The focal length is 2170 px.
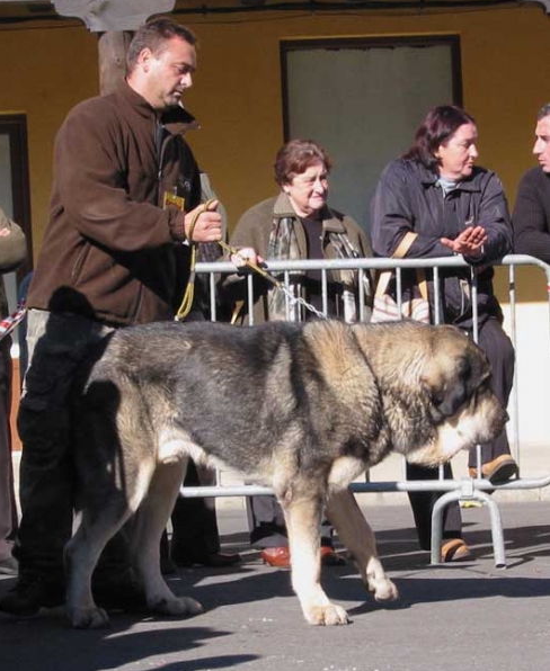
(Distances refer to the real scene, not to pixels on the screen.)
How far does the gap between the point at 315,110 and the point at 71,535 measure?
9.87m

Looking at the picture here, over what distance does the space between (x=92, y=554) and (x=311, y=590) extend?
0.84m

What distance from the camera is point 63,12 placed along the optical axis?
1428 centimetres

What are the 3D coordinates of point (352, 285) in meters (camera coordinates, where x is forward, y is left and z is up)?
(10.85, -0.39, 0.25)

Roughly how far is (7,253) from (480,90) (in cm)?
870

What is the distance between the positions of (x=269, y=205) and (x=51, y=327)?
276 centimetres

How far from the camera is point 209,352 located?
8.45 m

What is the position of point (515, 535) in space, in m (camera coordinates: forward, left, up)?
(12.26, -1.36, -1.13)

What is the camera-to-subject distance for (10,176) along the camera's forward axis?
18097 mm

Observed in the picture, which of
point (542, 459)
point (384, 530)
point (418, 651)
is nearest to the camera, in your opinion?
point (418, 651)

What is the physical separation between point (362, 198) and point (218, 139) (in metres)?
1.33

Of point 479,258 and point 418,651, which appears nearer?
point 418,651

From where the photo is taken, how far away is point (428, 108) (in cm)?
1808

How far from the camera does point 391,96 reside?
714 inches

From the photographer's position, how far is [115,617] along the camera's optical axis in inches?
344

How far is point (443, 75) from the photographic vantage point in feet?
59.2

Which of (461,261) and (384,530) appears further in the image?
(384,530)

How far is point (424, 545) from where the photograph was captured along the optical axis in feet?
36.6

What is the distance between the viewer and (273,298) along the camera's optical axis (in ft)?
35.2

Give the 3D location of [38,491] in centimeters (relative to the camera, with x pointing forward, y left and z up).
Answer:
(847, 92, -61)

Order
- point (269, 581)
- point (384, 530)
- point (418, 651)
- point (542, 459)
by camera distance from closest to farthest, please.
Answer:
point (418, 651) < point (269, 581) < point (384, 530) < point (542, 459)

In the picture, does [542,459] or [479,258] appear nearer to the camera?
[479,258]

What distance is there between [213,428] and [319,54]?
9.97 m
